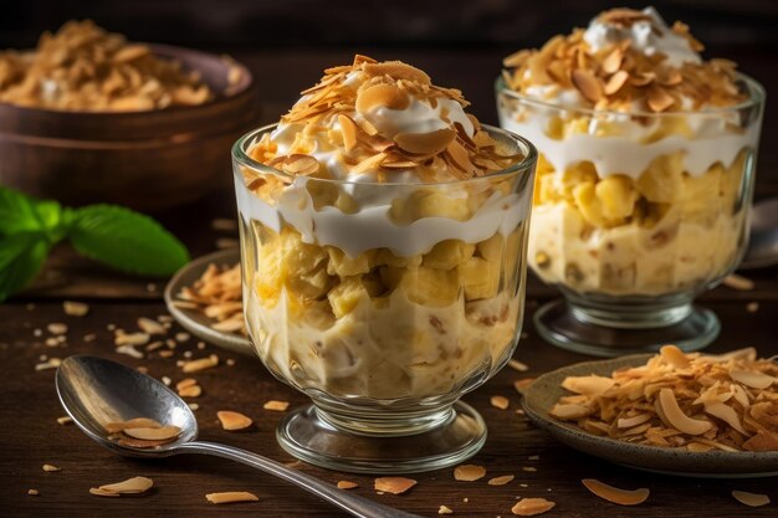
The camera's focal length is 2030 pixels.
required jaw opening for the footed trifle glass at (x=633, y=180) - 77 mm.
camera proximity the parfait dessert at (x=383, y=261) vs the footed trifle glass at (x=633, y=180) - The parfait dessert.
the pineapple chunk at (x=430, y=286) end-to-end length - 17 mm.
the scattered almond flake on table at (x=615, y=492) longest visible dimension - 20 mm.
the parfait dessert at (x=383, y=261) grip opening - 84 mm.
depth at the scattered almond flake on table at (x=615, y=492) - 599 mm.
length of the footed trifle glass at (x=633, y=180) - 121 mm.
